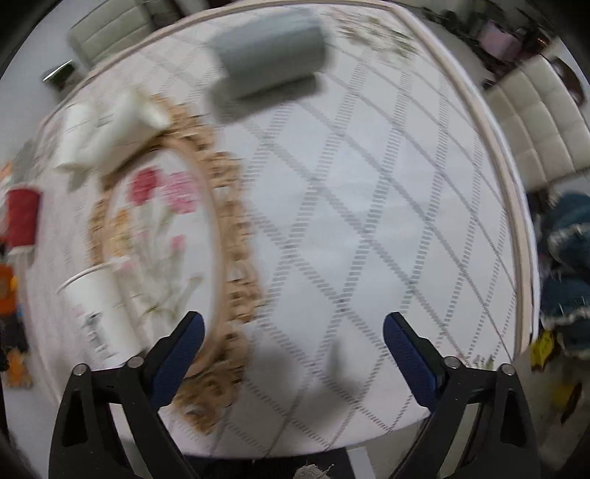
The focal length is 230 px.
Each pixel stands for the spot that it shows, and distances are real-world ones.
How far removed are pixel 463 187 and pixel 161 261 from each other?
1.048ft

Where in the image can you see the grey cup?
[269, 52]

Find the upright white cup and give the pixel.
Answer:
(99, 317)

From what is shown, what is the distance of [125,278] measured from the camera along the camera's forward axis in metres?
0.19

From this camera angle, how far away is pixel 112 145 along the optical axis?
15.5 centimetres

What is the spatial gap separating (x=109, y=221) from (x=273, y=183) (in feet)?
0.64

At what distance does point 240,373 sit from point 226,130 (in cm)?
23.3

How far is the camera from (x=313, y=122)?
196 millimetres

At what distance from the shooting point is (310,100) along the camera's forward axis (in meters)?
0.20

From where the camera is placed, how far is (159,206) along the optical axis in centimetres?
19.4

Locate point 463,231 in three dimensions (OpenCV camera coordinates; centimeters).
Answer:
(17.6, -1.8, 18.6)

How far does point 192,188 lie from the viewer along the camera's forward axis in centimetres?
19.4

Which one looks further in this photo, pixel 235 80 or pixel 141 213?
pixel 141 213

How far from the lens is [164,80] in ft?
0.68

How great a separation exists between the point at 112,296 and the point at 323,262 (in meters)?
0.22

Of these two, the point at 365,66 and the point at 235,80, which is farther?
the point at 365,66

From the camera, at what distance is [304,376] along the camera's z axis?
18.1cm

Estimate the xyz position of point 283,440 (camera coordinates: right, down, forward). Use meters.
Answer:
(-0.010, 0.198, 0.175)
